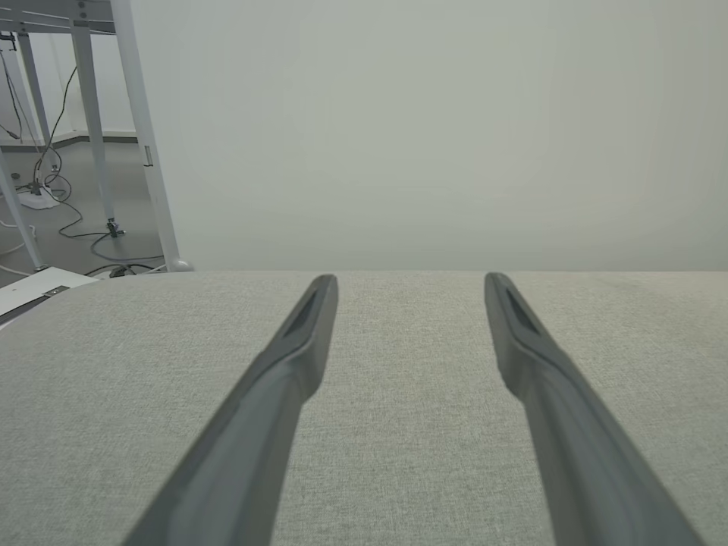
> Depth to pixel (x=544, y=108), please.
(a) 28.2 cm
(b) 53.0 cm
b
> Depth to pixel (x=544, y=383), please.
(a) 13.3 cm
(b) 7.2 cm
b
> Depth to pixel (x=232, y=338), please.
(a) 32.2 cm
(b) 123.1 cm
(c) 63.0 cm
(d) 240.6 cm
a
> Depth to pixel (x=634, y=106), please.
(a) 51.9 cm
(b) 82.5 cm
a
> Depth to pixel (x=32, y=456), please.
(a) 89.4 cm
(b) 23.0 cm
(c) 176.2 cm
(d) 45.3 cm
b
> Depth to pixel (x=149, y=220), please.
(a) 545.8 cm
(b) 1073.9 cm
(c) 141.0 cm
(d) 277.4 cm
c
